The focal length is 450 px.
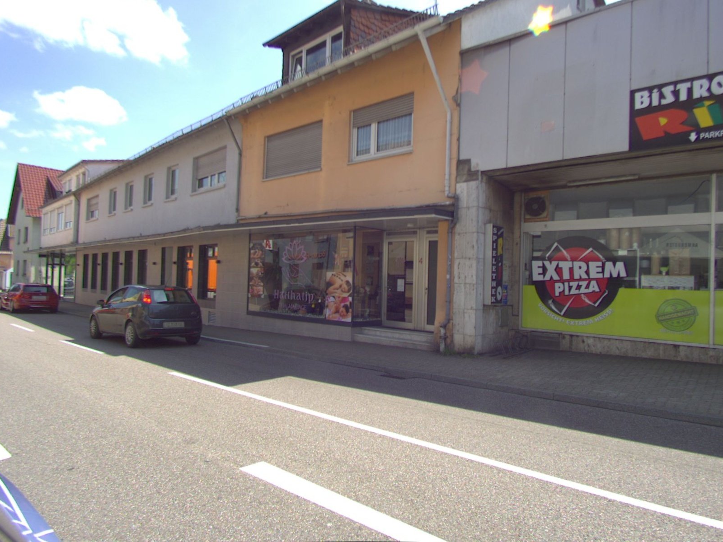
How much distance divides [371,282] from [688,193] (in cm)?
804

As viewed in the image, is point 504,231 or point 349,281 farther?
point 349,281

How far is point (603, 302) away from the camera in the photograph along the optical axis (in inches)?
347

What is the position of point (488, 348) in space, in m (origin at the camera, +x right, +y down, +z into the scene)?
(2.59, 1.53, 9.16)

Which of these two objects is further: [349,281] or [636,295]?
[349,281]

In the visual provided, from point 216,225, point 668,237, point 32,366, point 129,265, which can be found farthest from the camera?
point 129,265

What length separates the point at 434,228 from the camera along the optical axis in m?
10.8

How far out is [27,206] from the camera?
39133 mm

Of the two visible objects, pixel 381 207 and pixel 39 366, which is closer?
pixel 39 366

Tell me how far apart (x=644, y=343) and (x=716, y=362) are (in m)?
1.07

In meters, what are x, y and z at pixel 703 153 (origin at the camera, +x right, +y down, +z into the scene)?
(5.49, -1.83, 7.18)

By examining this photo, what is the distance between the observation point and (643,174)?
324 inches

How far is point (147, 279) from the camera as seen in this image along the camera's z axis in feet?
64.5

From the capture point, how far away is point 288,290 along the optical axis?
1395cm

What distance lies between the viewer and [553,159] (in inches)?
319

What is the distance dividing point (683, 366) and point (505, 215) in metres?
4.14

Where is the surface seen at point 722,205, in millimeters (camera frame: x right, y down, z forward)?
(7609, -1345, 9444)

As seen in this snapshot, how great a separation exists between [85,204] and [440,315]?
83.0ft

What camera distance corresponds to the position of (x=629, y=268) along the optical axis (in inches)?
335

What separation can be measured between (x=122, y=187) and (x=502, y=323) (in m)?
20.4

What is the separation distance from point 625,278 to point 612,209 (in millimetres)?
3830

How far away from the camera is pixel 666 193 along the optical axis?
377 inches

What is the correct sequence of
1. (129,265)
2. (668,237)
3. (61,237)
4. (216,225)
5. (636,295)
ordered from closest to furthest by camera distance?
(636,295)
(668,237)
(216,225)
(129,265)
(61,237)
